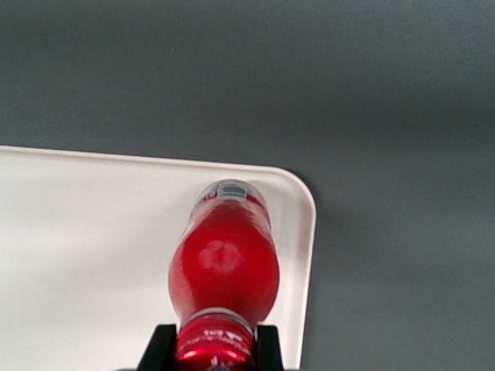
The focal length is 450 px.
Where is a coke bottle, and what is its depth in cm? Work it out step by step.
Location: (224, 268)
Endpoints: (170, 299), (275, 299)
Apparent size = 275 - 170 = 105 px
Real size ≈ 4.4 cm
Distance from the camera = focal length * real size / apparent size = 450 * 4.4 / 105 = 18.9 cm
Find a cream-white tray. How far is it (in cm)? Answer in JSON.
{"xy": [13, 268], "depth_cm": 34.4}
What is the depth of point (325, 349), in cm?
34.7
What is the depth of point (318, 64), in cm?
31.4
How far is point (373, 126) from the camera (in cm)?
31.9
